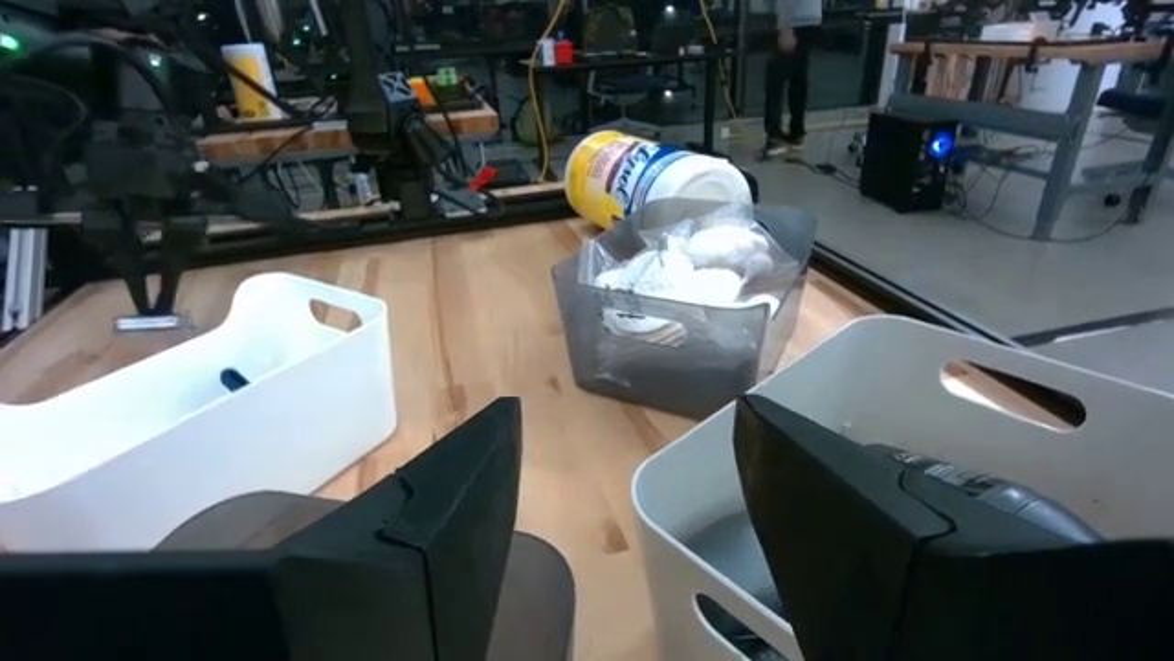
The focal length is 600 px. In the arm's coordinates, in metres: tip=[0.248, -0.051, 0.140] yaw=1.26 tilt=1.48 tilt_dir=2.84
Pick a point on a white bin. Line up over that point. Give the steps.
White bin: pixel (143, 447)
Spot straight below the gripper: below the picture
Error right in the picture ≈ -0.201 m
Error up in the picture ≈ 0.110 m
Picture right, in the arm's axes = (cos(yaw), sin(yaw)) = (cos(1.26), sin(1.26)) = (0.306, 0.952)
Picture up, in the arm's axes = (-sin(yaw), cos(yaw)) = (-0.952, 0.306)
Move = error right × picture right + error up × picture up = -0.201 × (0.306, 0.952) + 0.110 × (-0.952, 0.306) = (-0.166, -0.158) m
Target = tip + move = (0.248, -0.051) + (-0.166, -0.158) = (0.082, -0.209) m
Distance to move = √((-0.166)² + (-0.158)²) = 0.229 m
Lined up already (within 0.02 m)? 0.229 ≥ 0.02, so no
